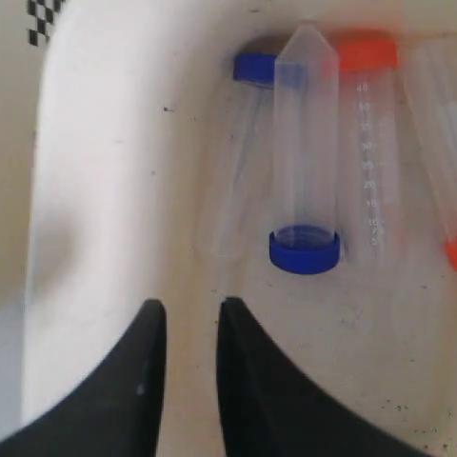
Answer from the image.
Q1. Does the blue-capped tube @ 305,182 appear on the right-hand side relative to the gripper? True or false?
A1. True

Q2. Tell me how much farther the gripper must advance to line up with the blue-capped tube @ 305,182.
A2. 13.1 centimetres

